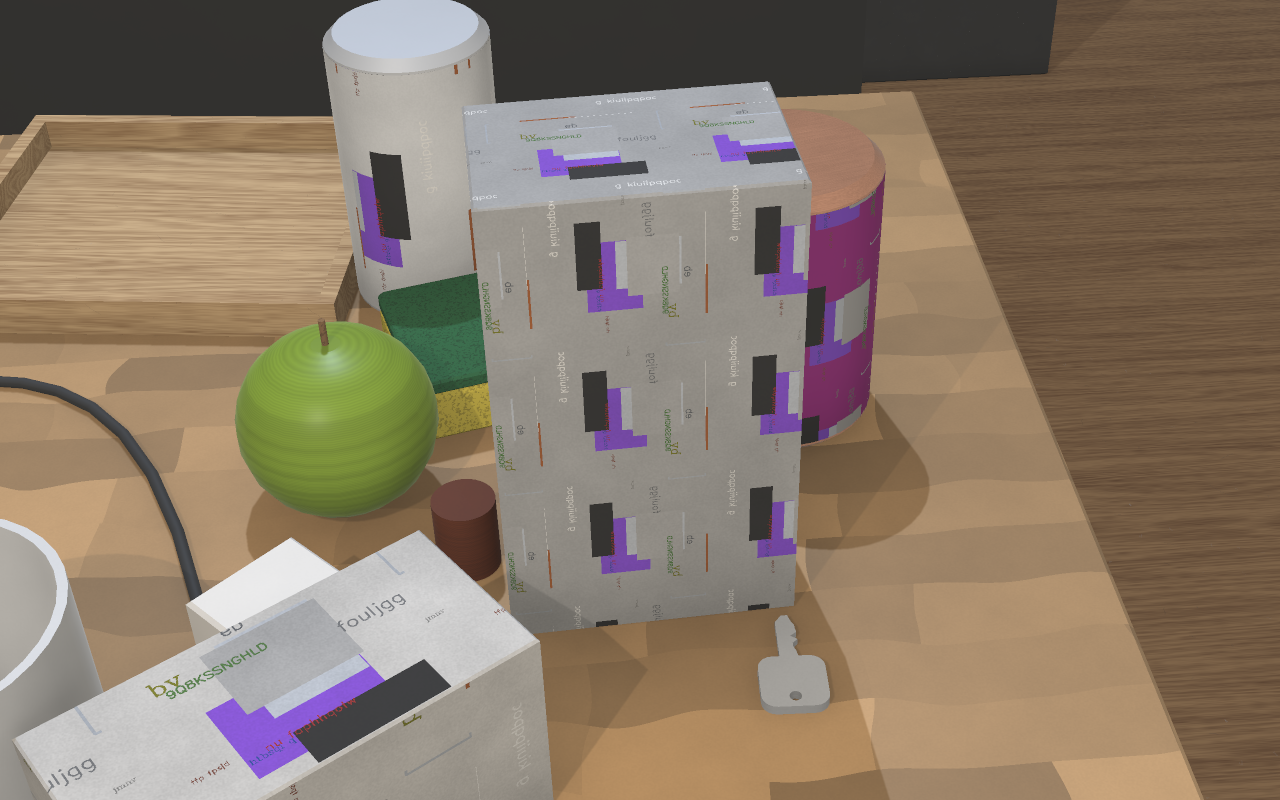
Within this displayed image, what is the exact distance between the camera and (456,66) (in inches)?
25.52

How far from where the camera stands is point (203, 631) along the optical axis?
0.523m

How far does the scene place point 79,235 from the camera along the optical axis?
774 mm

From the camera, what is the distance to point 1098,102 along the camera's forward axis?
9.367 feet

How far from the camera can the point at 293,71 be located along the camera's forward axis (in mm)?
1064

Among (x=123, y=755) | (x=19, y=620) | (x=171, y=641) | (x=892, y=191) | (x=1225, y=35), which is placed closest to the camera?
(x=123, y=755)

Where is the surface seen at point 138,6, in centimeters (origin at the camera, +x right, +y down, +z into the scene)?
(-30.8, -24.1, 103.2)

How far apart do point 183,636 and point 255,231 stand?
259 millimetres

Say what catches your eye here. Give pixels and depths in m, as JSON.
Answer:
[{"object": "can", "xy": [407, 136], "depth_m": 0.657}, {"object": "box", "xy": [643, 349], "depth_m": 0.500}]

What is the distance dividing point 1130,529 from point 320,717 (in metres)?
1.685

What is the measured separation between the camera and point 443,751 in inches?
18.17

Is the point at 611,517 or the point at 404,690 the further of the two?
the point at 611,517

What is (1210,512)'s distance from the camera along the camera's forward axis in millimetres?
2012

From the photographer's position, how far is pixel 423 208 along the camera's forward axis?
0.677 metres

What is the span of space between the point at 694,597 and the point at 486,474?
0.110 m

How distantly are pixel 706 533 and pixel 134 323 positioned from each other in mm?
295

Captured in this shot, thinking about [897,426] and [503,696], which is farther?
[897,426]

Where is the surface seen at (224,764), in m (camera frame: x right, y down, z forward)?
(-0.107, 0.094, 0.433)
